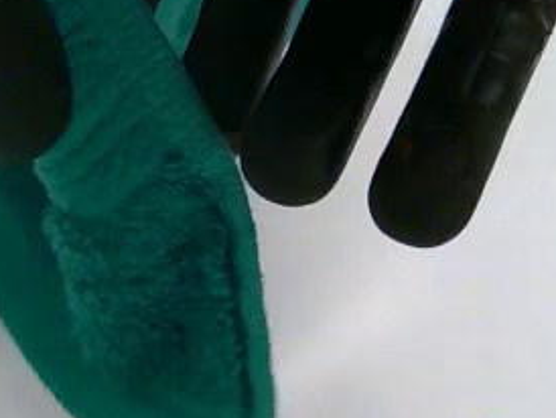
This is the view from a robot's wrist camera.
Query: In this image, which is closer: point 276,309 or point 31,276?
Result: point 31,276
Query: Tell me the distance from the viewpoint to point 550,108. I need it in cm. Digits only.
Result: 40.1
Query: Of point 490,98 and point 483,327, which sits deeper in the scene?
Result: point 483,327
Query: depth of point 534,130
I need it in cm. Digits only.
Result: 39.0
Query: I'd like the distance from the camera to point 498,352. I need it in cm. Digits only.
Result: 34.8
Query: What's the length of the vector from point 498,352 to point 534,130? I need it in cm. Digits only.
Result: 10.9
